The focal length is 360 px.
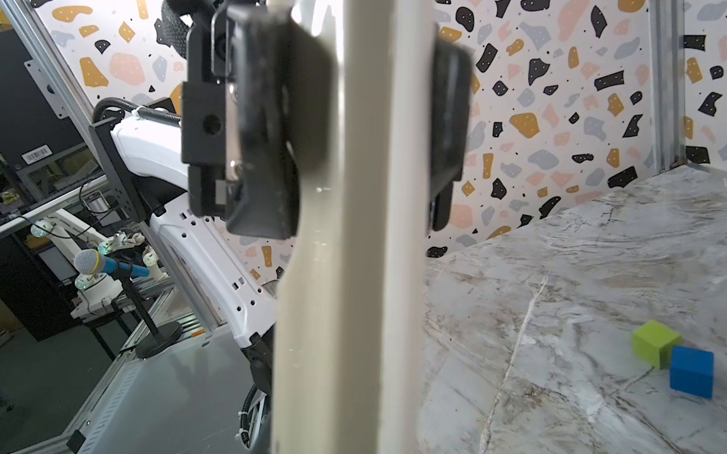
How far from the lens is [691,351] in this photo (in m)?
0.396

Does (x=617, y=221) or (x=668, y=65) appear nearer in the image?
(x=617, y=221)

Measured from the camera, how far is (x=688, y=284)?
502 mm

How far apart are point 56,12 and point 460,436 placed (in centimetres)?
88.4

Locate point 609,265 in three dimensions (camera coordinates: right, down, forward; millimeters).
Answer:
(362, 53, 574)

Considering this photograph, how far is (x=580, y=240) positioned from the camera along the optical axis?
2.106ft

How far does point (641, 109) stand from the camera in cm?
74.7

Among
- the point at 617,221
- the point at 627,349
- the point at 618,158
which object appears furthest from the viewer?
the point at 618,158

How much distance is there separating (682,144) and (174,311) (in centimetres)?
119.6

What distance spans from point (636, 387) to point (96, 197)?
0.620 meters

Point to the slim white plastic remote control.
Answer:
[346, 351]

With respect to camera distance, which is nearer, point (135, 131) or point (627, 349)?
point (135, 131)

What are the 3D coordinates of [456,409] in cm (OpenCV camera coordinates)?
(11.1, 21.0, 45.2)

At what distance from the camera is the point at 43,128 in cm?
68.3

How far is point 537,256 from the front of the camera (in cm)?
64.6

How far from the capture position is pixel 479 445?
409 millimetres

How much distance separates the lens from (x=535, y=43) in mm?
689

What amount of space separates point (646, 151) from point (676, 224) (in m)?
0.243
